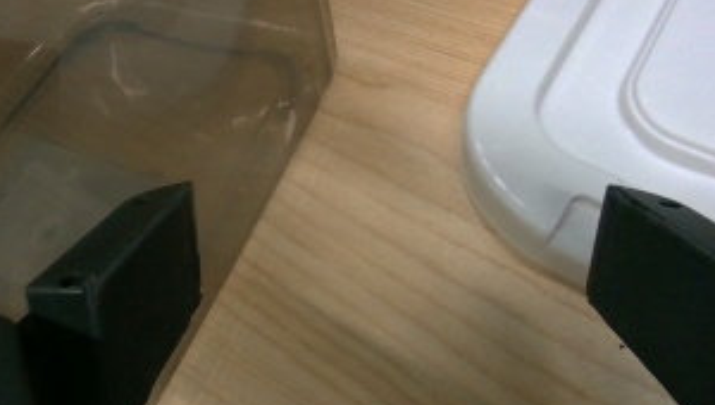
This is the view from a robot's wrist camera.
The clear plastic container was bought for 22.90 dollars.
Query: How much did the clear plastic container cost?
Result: The clear plastic container cost 22.90 dollars.
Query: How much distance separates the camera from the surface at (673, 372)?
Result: 7.5 cm
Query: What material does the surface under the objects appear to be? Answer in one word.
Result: Wood
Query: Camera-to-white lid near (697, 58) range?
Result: 14.4 cm
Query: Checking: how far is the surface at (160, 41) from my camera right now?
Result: 19.3 cm
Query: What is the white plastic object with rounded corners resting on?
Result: The white plastic object is resting on a wooden surface.
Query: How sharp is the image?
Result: Slightly soft and grainy.
